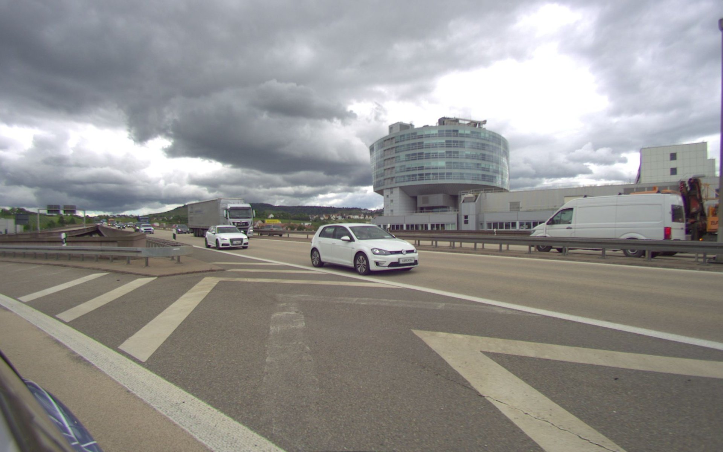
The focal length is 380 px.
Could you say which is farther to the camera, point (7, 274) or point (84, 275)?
point (7, 274)

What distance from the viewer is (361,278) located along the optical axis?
34.6 ft

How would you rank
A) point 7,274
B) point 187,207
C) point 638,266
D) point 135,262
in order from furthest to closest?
point 187,207 → point 7,274 → point 135,262 → point 638,266

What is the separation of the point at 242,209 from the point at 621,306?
34445mm

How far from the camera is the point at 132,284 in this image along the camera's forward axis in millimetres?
10941

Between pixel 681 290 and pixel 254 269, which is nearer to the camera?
pixel 681 290

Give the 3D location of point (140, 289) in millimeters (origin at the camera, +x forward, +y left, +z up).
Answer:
(9981, 5723, -1677)

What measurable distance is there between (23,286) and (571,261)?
57.9 ft

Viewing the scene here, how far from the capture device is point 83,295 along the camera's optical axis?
9305 mm

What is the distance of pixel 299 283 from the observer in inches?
388

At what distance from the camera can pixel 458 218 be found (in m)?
78.3

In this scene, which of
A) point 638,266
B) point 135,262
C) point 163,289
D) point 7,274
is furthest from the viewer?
point 7,274

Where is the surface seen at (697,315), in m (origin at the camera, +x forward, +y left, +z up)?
(5.66, -5.15, -1.33)

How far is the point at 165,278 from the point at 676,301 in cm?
1225

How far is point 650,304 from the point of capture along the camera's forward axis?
21.0 feet

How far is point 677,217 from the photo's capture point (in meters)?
13.8

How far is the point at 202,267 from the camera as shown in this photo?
556 inches

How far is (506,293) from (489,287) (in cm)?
73

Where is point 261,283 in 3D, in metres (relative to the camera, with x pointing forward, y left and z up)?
(10.29, 2.59, -1.57)

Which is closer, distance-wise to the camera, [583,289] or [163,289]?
[583,289]

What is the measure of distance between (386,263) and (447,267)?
242 centimetres

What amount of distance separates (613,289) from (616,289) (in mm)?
66

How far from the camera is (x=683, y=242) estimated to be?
40.9 feet
